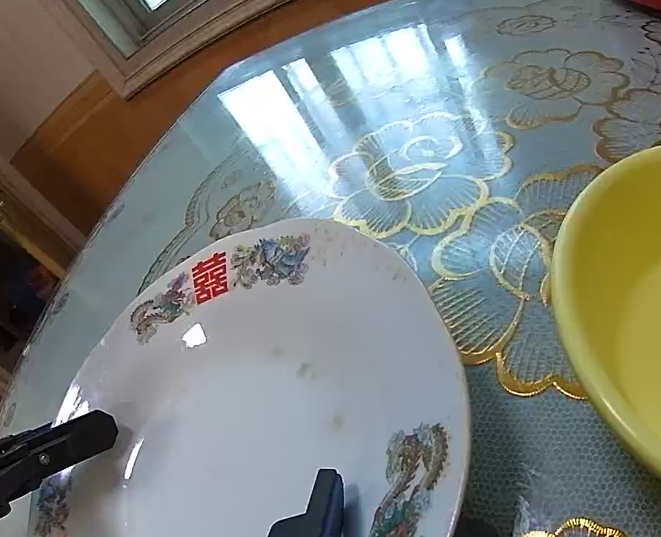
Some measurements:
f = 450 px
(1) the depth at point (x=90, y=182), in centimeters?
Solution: 201.8 centimeters.
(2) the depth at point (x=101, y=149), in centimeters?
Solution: 181.7 centimeters.
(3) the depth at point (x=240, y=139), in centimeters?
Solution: 40.8 centimeters.
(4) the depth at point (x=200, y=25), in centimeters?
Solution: 128.0 centimeters.
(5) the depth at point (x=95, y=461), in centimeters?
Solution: 17.3 centimeters.
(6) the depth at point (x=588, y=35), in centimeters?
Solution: 27.3 centimeters.
